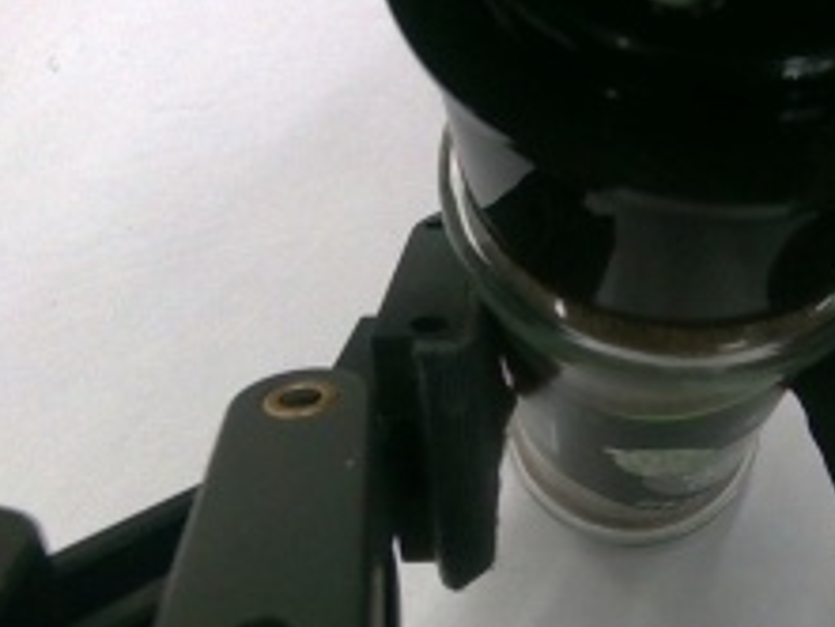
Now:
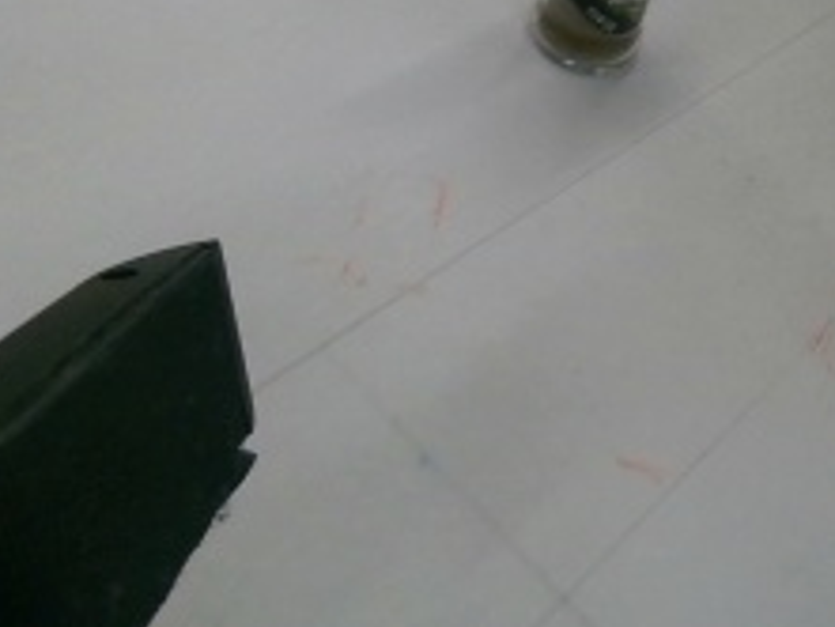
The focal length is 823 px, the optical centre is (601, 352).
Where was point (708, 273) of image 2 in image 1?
out of view
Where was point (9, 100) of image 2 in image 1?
out of view
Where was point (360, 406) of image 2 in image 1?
out of view
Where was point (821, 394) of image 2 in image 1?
out of view
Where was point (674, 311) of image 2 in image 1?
out of view
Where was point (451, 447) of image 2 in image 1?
out of view
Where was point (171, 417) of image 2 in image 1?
on the gripper
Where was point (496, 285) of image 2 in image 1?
out of view
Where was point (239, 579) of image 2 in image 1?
out of view
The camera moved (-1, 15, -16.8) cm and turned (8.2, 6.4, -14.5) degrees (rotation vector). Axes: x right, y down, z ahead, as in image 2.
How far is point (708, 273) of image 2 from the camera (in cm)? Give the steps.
Match in image 1: out of view, so can't triangulate
Depth: about 26.5 cm
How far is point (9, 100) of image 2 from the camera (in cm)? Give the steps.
Match in image 1: out of view, so can't triangulate
Depth: about 23.5 cm
